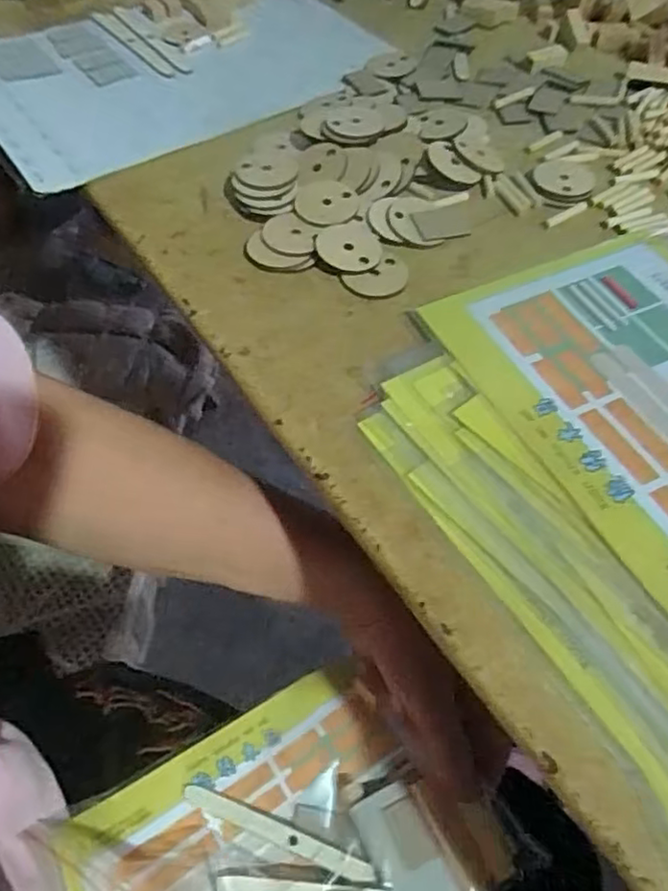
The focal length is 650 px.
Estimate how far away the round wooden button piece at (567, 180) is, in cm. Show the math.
Endpoints: (531, 175), (595, 185)
Real span ≈ 3.7 cm
Span in the image = √((595 - 531)² + (185 - 175)²) = 65 px
Depth = focal length × real span / span in the image = 650 × 3.7 / 65 = 37.0 cm
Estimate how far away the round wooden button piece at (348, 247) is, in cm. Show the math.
Endpoints: (314, 247), (382, 247)
Real span ≈ 3.5 cm
Span in the image = 382 - 314 = 68 px
Depth = focal length × real span / span in the image = 650 × 3.5 / 68 = 33.5 cm
